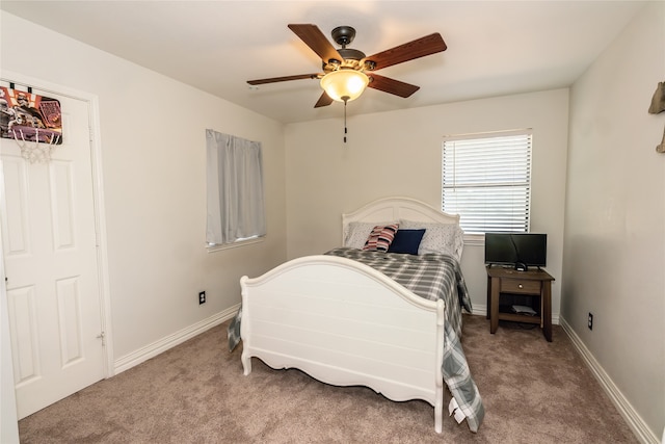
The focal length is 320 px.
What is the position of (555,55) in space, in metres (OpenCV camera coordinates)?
(1.75, -1.31, 2.48)

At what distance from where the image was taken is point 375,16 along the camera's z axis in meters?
1.92

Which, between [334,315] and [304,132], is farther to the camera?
[304,132]

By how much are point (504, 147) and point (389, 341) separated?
2.75 meters

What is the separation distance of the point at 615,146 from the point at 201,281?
12.0 feet

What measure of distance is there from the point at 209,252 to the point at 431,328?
2.46 metres

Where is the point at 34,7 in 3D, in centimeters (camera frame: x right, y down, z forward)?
(-172, -124, 183)

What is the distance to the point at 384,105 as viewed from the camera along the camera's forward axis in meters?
3.73

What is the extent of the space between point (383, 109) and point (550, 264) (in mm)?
2563

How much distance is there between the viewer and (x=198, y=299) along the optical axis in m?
3.23

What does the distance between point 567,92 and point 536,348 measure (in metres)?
2.56

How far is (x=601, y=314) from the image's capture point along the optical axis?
2.34 m

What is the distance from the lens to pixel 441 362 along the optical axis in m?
1.74

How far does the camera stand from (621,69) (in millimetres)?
2117

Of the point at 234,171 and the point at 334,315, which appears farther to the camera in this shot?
the point at 234,171

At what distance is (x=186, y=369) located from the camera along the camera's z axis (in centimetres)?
252

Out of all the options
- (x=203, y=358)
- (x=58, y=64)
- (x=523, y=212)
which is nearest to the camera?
(x=58, y=64)

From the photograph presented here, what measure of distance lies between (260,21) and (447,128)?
2.50 metres

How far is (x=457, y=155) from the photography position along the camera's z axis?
12.2 feet

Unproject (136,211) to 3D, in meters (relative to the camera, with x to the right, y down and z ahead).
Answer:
(-1.62, -0.09, 2.62)

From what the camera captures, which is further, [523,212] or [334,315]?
[523,212]

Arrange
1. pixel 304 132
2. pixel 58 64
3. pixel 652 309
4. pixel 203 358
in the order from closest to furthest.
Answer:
pixel 652 309 < pixel 58 64 < pixel 203 358 < pixel 304 132

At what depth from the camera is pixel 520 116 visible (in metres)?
3.42
